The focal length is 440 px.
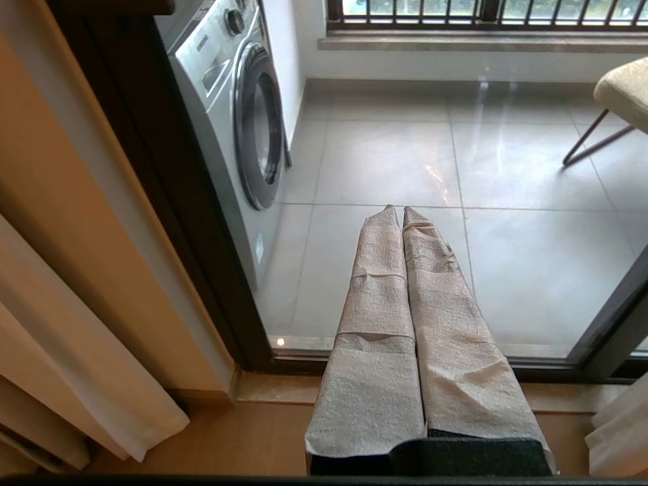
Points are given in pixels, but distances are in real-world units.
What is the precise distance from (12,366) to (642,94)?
181.6cm

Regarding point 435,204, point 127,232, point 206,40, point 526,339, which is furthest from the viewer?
point 435,204

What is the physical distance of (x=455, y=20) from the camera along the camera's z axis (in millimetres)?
1857

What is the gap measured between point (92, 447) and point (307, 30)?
1666 mm

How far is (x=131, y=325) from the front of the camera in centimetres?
92.9

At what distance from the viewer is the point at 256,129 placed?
1.262m

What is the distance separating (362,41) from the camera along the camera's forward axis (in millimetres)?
1870

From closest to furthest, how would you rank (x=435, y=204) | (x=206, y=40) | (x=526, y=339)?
(x=206, y=40)
(x=526, y=339)
(x=435, y=204)

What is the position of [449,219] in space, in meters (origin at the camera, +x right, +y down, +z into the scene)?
(0.457, -0.080, 1.560)

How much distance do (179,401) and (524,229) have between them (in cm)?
122.0

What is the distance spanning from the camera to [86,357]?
0.864 metres

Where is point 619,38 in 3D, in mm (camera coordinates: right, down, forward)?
(1221, -845, 1731)

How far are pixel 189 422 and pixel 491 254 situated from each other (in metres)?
1.047

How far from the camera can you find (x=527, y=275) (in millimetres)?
1376

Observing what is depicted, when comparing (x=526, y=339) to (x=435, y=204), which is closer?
(x=526, y=339)

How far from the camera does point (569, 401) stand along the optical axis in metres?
1.127

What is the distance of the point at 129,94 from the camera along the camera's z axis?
2.085 feet

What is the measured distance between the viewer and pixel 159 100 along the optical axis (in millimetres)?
640

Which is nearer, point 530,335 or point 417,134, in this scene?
point 530,335

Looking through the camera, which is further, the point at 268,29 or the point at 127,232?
the point at 268,29

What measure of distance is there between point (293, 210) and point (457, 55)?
1008mm

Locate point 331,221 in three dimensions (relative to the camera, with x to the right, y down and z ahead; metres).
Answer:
(0.035, -0.071, 1.588)

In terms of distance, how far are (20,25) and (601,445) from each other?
1.308 metres
